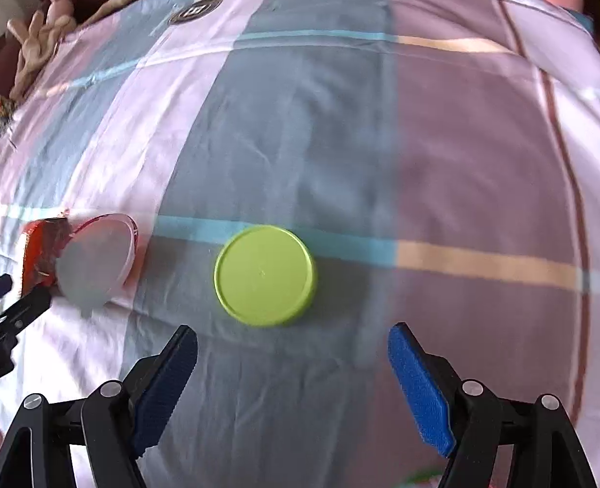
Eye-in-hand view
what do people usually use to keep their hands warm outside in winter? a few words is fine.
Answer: gloves or mittens
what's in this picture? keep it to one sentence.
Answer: a robot gripper's open fingers reach over striped fabric with a round lime-green disc on it, a translucent round item and something red off to the left, and a soft toy in the top corner.
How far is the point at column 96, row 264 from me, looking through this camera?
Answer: about 6.3 inches
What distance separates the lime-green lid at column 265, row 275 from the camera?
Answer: about 6.1 inches
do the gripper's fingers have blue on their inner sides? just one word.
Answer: yes
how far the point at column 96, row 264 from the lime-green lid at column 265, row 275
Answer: about 4.5 inches
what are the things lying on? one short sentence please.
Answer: they're on a slightly wrinkled cloth with wide coloured stripes.
